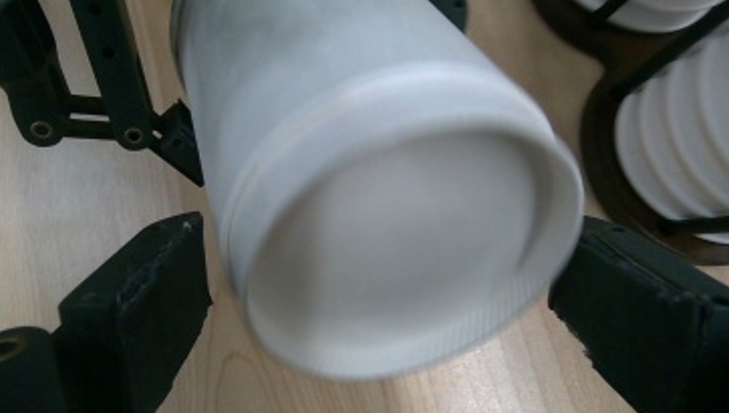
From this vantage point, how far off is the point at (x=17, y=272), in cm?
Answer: Around 17.4 cm.
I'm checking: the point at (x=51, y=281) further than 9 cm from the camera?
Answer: Yes.
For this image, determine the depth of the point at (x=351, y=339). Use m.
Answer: Around 0.088 m.
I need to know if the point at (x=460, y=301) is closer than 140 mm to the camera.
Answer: Yes.
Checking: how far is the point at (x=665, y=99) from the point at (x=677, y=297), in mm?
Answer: Around 145 mm.
